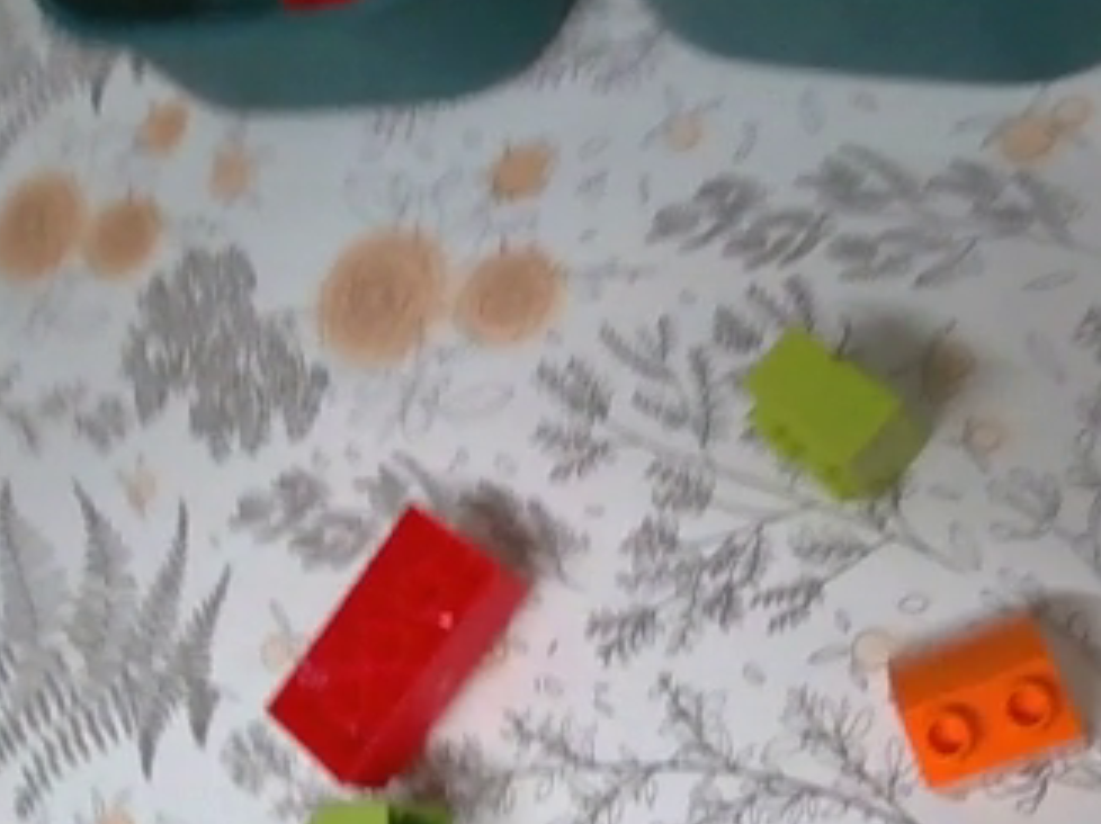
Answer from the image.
Operator: Facing the lens head-on, would the orange lego at x=984, y=704 be off to your right or left?
Robot: left
Operator: Would tapping the orange lego at x=984, y=704 from the left move it closer to the middle of the image?
Robot: no
